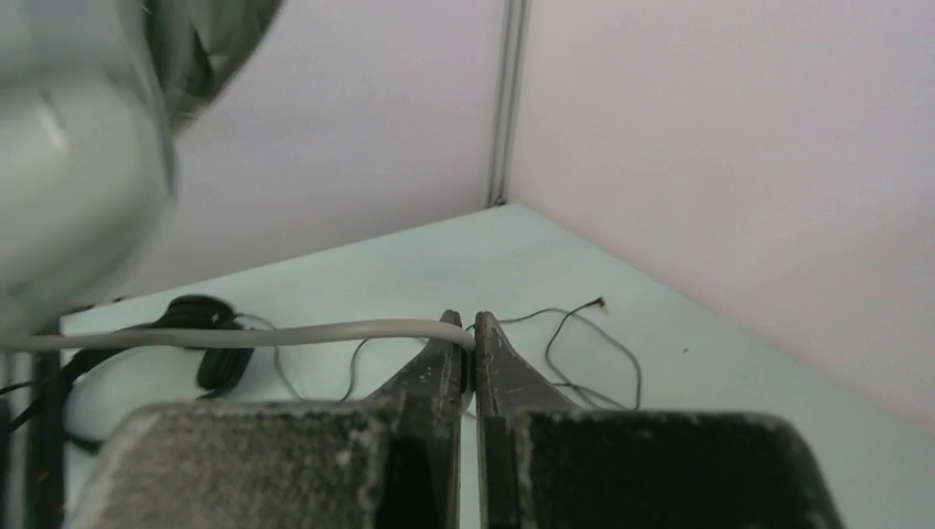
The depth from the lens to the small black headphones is 18.7 inches.
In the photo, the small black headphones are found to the left of the gripper.
